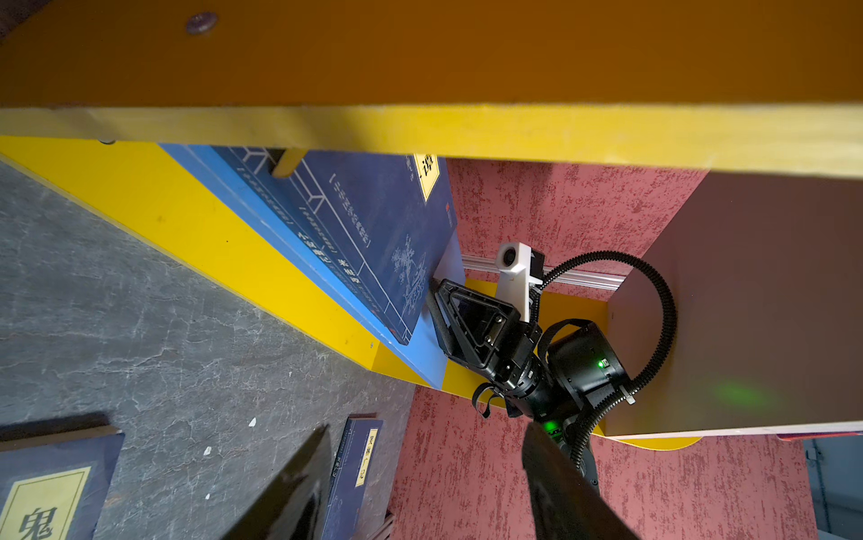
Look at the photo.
Q1. Would moving the ribbed black hose at (580, 432) leftward in the camera view bring it horizontally closer to the navy book at (366, 207)?
A1. yes

Q2. Suppose the ribbed black hose at (580, 432) and the navy book at (366, 207) were aligned directly in front of the lens, one behind the other. Which would be hidden, the ribbed black hose at (580, 432) or the navy book at (366, 207)?
A2. the ribbed black hose

Q3. With y growing downward, would a filter keeping objects whose y is smaller than the y of the navy book at (366, 207) keep the ribbed black hose at (580, 432)?
A3. no

Q4. Moving sideways, through which edge could the ribbed black hose at (580, 432) leave the frame only after the longer trip: left or right?
A4. left

Q5. If the camera were focused on the ribbed black hose at (580, 432), would switching to the navy book at (366, 207) mean focusing farther away?
A5. no

